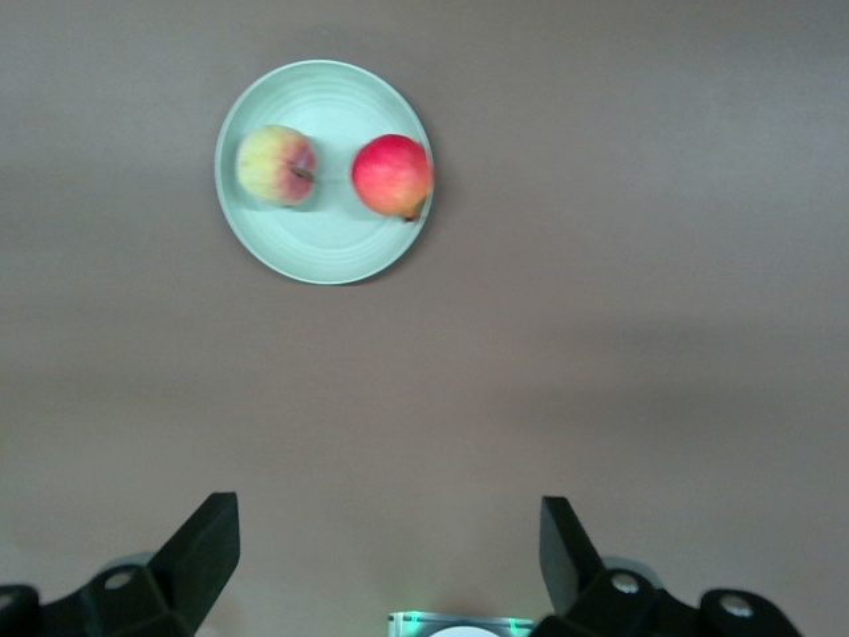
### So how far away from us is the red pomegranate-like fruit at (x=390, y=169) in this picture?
Its depth is about 19.2 inches.

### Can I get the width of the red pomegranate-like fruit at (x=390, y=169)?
3.1 inches wide.

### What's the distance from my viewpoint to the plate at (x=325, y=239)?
22.6 inches, roughly.

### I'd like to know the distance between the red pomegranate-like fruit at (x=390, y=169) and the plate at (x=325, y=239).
That's roughly 5.1 inches.

